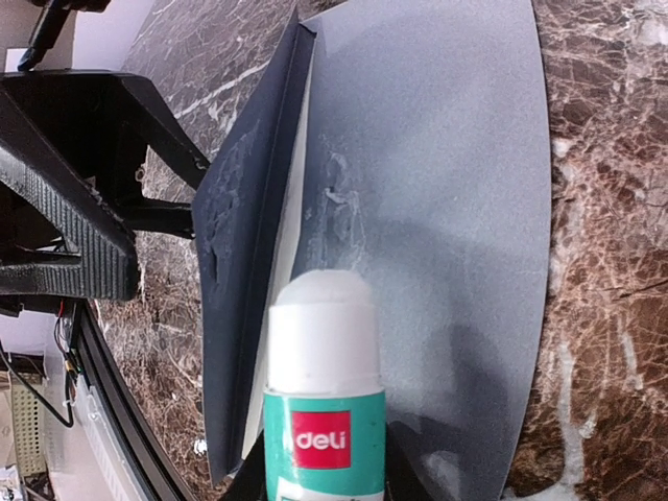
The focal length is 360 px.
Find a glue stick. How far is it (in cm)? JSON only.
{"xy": [324, 396], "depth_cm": 5.4}
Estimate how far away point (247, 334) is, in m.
0.131
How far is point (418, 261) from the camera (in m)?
0.100
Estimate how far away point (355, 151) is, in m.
0.121
